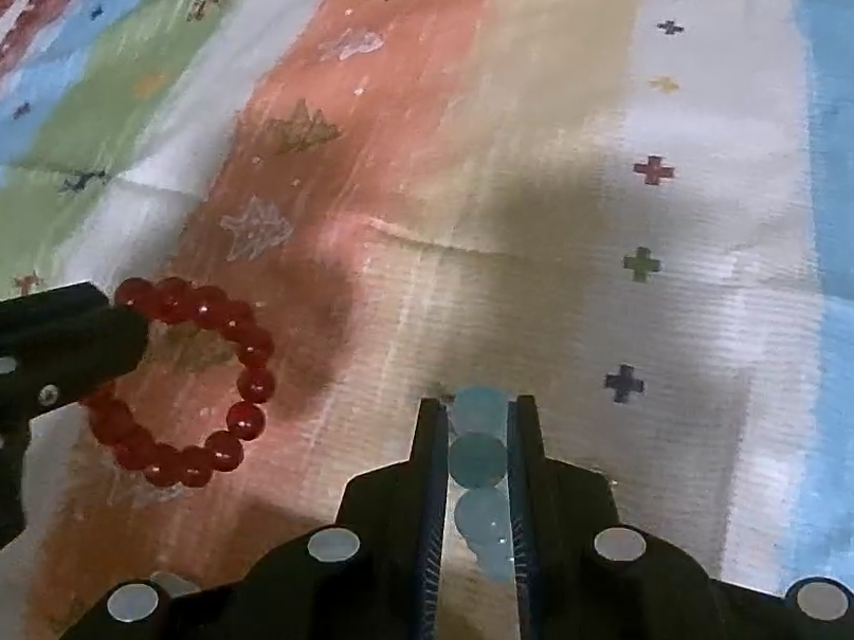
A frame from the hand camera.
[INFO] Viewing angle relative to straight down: 27°
